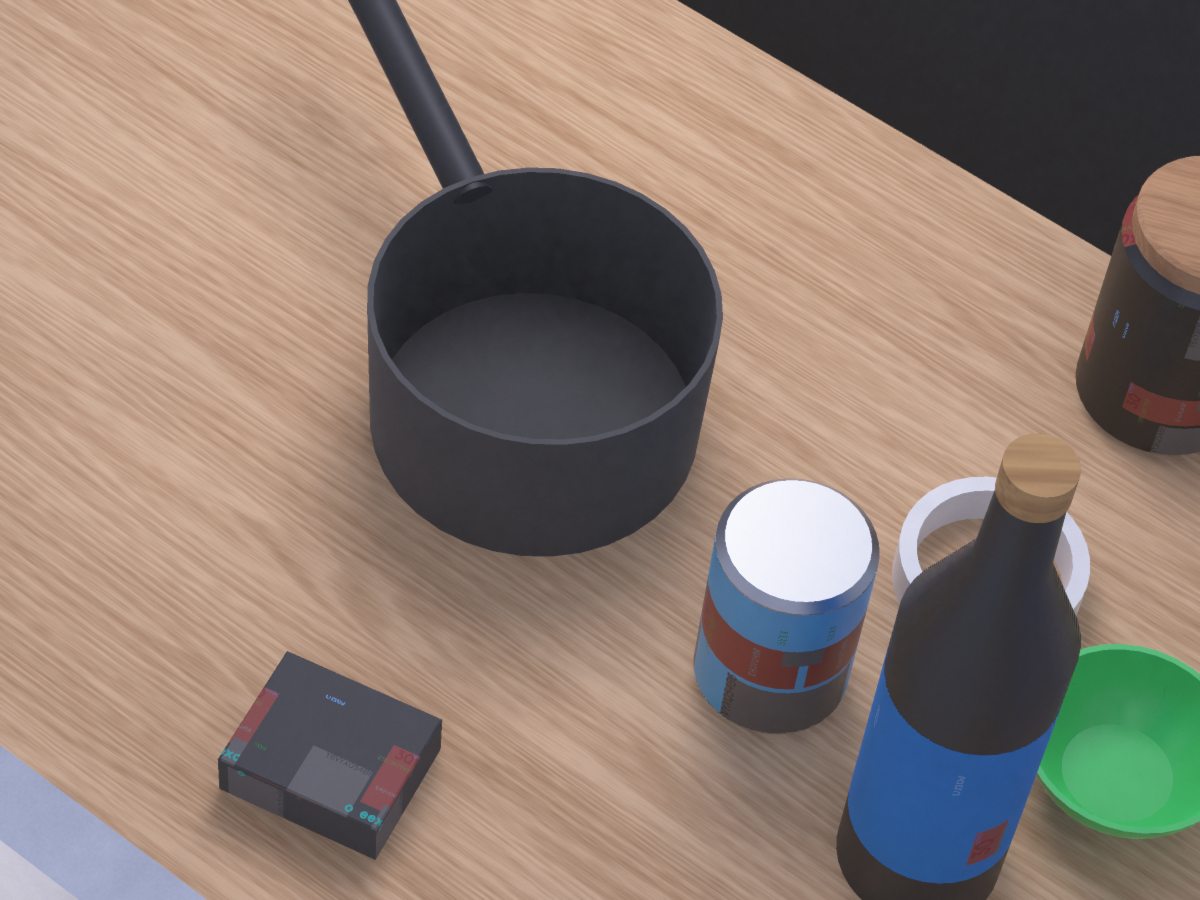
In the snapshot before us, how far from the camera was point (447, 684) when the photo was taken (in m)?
1.436

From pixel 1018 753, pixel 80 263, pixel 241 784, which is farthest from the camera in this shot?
pixel 80 263

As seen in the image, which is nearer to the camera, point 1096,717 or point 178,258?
point 1096,717

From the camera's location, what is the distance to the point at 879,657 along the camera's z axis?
1462 mm

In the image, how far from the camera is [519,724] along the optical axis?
1.425 m

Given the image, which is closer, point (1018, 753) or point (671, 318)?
point (1018, 753)

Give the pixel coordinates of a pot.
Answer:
(531, 340)

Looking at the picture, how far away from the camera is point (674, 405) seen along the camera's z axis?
1423 millimetres

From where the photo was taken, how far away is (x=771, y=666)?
1382mm

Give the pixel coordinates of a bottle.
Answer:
(967, 696)

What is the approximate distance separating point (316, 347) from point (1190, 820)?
1.625 ft

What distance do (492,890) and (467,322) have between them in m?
0.324

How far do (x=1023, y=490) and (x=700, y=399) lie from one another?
0.327m

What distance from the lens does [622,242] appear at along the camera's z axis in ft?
5.014

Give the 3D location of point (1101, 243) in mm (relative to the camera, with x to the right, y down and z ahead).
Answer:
(323, -133, 1969)

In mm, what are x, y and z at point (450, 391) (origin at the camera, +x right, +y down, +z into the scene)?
(-75, -29, 1533)

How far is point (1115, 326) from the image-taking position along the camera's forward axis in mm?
1497

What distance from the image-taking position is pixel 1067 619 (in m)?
1.231

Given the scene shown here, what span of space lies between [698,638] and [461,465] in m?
0.137
